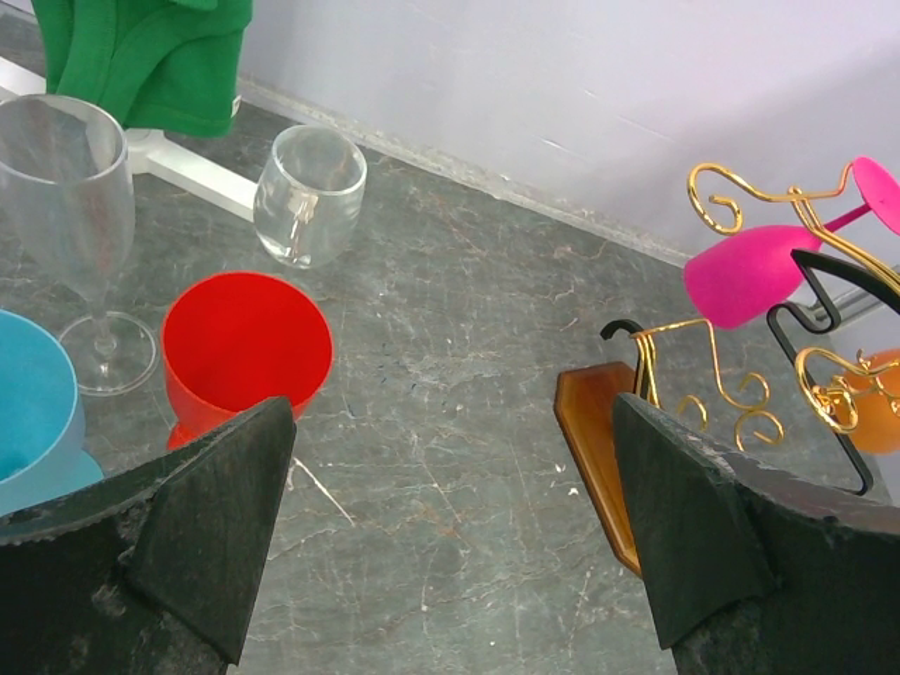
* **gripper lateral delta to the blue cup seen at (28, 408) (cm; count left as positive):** +22.4
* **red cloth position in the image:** not found
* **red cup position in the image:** (248, 345)
